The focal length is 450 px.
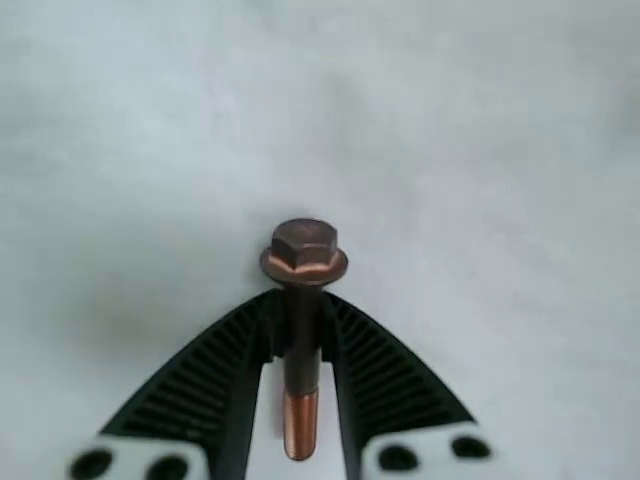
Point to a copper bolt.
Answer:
(303,250)

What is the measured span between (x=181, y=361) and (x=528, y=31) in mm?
104

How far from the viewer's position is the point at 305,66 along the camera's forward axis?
10.1 cm

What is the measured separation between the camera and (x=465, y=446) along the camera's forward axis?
0.079 m

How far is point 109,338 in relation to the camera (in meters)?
0.127

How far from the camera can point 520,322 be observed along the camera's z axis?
125 mm

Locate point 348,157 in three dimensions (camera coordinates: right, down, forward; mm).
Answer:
(7, -19, 107)

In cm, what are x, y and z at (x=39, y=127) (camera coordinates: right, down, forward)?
(-6.6, -2.6, 10.7)

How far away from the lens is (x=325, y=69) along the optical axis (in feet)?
0.330

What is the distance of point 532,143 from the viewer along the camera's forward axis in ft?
0.347

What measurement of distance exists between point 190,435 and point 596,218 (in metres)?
0.106

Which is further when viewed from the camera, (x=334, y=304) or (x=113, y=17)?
(x=334, y=304)

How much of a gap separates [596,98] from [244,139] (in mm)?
81

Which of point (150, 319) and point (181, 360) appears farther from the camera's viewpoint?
point (150, 319)

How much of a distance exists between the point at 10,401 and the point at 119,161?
0.086m

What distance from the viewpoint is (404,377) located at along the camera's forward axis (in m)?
0.096

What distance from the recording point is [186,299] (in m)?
0.122
